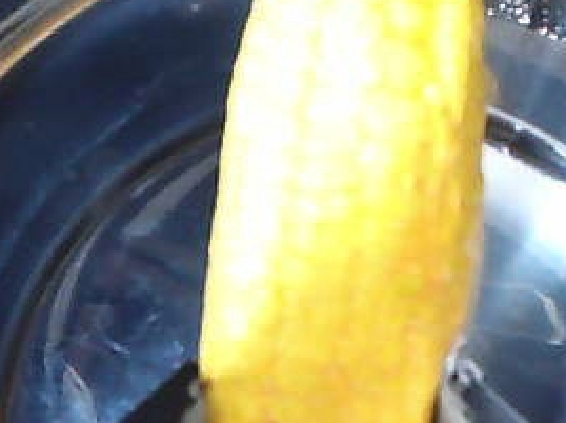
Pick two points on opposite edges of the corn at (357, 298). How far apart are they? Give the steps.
Physical size: about 3.3 cm
Endpoints: (208, 283), (465, 309)
Size in pixels = sqrt((465 - 208)^2 + (309 - 283)^2) = 258 px
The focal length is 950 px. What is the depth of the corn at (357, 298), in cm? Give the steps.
Depth = focal length * physical size / size in pixels = 950 * 3.3 / 258 = 12.2 cm
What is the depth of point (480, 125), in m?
0.121
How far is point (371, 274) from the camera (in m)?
0.114
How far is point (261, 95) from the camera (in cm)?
11.6
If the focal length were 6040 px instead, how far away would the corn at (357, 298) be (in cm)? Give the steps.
Depth = focal length * physical size / size in pixels = 6040 * 3.3 / 258 = 77.3 cm
